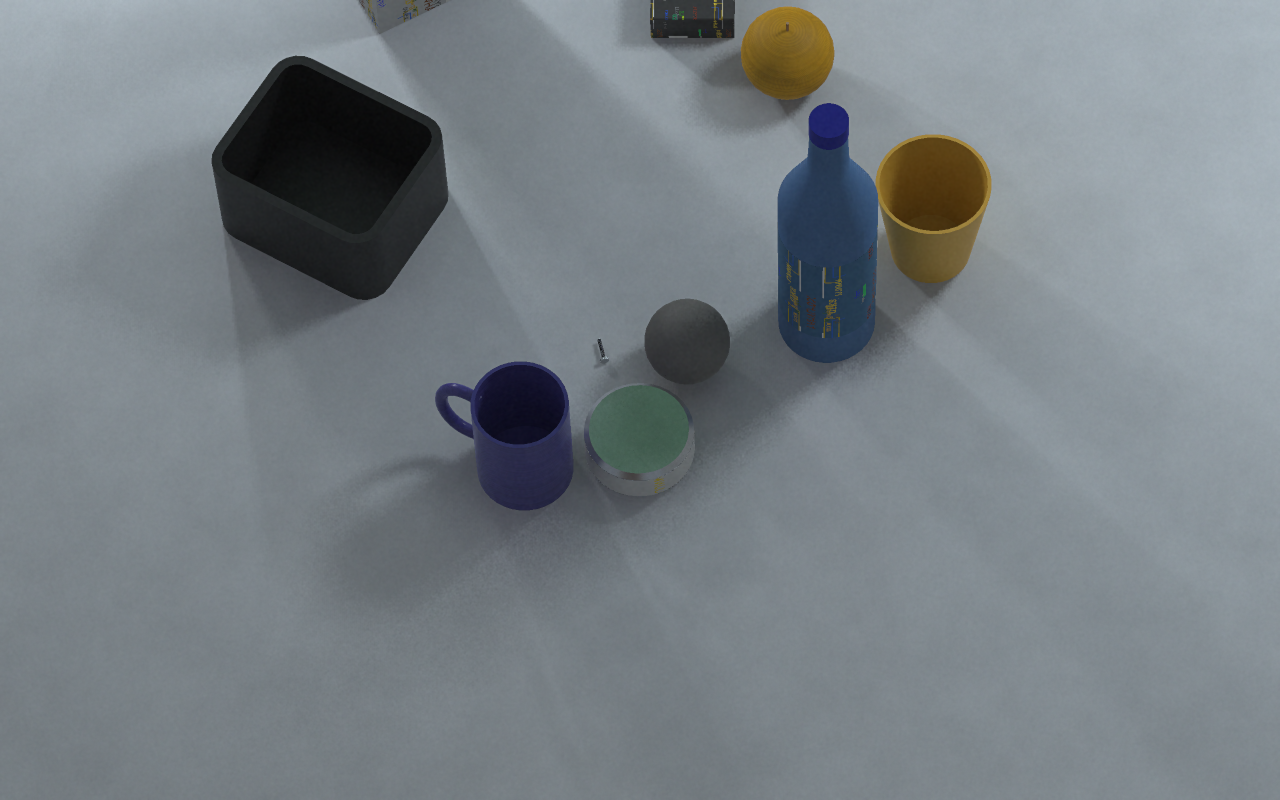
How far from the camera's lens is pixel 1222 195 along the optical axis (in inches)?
170.31

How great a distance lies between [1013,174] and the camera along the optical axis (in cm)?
434.0

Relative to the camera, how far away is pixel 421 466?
13.872ft

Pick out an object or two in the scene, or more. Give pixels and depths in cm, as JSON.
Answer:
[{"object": "can", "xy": [639, 439], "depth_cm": 419.5}, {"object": "ball", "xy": [687, 341], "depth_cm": 420.3}]

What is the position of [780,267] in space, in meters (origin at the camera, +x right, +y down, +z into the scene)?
(0.108, -0.101, 4.183)

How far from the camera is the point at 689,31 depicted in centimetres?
439.8

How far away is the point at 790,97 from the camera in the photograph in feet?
14.269

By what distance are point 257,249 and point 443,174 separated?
0.161 m

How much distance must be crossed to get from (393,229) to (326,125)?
157mm

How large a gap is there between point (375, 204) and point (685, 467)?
1.139ft

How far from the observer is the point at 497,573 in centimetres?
418.3

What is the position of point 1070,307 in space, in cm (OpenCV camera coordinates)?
(33.7, -7.2, 428.1)

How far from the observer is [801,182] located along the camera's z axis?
408.0 cm

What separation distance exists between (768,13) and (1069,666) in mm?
595

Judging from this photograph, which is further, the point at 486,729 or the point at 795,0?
the point at 795,0

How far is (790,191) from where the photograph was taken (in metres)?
4.097
